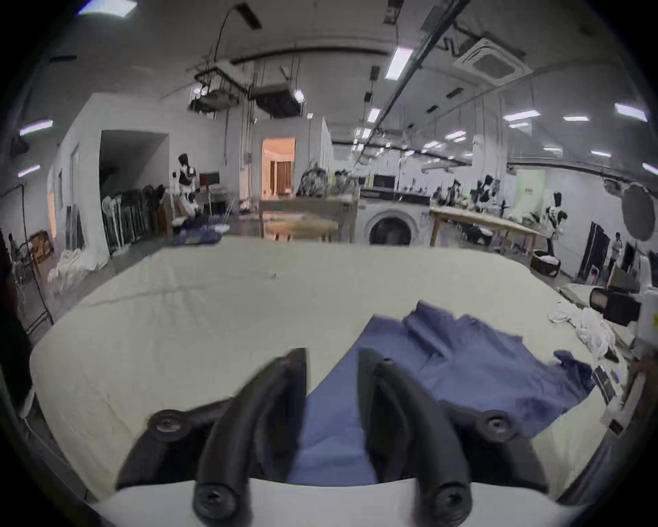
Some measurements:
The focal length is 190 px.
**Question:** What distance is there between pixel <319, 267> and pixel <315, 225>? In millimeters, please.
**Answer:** 1245 mm

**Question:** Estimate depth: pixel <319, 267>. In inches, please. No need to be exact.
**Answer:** 27 in

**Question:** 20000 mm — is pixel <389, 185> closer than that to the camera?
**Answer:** yep

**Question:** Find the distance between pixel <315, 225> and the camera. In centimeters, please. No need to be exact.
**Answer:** 188 cm

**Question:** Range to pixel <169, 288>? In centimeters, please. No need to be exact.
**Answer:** 46 cm

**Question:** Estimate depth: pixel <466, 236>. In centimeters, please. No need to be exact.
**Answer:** 364 cm

